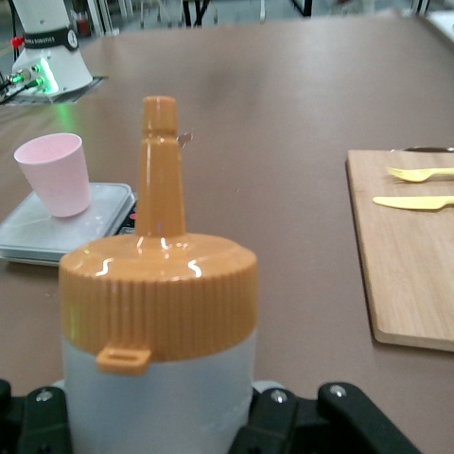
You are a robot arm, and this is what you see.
<question>Switching this landscape shot to portrait by rotating it 90 degrees to the right, is the pink cup @ <62, 165> below or above the bottle @ <159, 300>?</question>
<answer>above</answer>
<question>Scanning the image column by column from right to left, which do you reach first, the bottle @ <159, 300> or the pink cup @ <62, 165>?</question>
<answer>the bottle</answer>
<question>Adding atmospheric haze in post, where far objects fade toward gray, which of the bottle @ <159, 300> or the pink cup @ <62, 165> would keep more of its original color?</question>
<answer>the bottle</answer>
